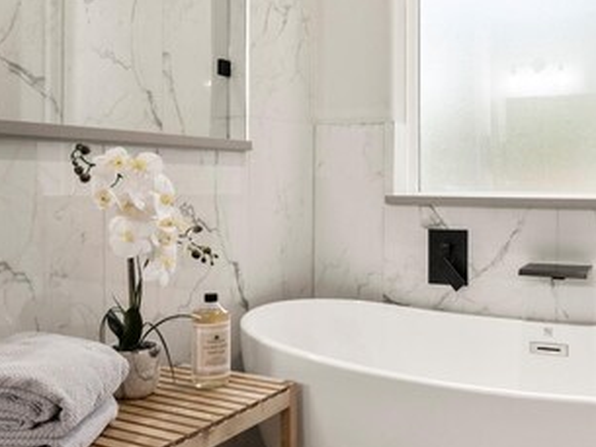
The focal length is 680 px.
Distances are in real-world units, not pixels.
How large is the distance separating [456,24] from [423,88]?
0.26 metres

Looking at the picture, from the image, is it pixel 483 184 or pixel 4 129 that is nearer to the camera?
pixel 4 129

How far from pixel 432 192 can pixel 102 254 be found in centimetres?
127

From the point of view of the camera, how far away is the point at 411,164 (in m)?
2.47

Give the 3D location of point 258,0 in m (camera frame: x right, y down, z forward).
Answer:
(-0.13, -0.74, 2.23)

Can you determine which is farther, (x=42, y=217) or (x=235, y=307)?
(x=235, y=307)

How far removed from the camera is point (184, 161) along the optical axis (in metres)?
1.93

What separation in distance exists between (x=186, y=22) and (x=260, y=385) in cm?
105

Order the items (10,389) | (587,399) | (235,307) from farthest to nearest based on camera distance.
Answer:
(235,307), (587,399), (10,389)

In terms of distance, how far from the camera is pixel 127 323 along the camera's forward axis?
5.02 feet

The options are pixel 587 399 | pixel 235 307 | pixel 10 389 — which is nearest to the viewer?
pixel 10 389

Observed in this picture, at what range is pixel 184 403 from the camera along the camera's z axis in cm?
151

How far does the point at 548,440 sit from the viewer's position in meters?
1.40

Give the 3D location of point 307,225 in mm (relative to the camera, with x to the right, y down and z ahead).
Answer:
(42, 3, 2538)

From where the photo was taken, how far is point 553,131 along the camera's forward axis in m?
2.23

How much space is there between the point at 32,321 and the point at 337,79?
55.0 inches

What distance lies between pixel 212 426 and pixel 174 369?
16.3 inches

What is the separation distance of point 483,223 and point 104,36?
130 cm

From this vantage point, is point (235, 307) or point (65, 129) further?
point (235, 307)

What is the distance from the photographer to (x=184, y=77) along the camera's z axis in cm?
200

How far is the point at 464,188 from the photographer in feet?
7.90

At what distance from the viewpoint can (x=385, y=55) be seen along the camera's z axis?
2377 millimetres

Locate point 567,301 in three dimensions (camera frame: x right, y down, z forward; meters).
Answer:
(0.85, 0.25, 2.12)
